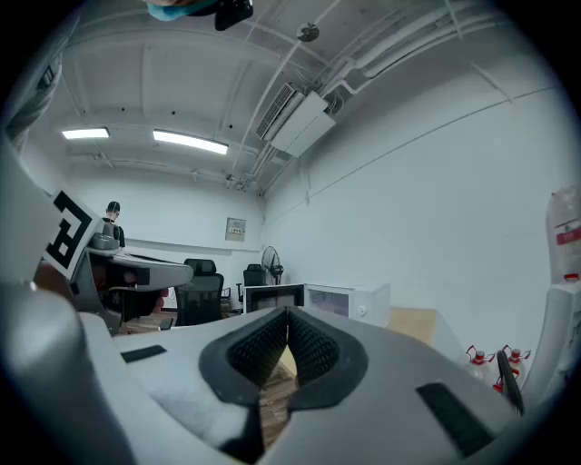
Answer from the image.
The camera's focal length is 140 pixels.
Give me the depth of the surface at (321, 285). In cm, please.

Roughly 69.6cm.

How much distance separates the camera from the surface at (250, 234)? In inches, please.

Looks like 126.4in.

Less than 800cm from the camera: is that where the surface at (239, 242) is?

Yep.

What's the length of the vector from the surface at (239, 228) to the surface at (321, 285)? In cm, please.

They're about 280.3cm apart.

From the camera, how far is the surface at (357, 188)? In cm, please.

Roughly 132.3cm from the viewpoint.

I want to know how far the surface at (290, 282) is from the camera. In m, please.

It's about 2.155m away.

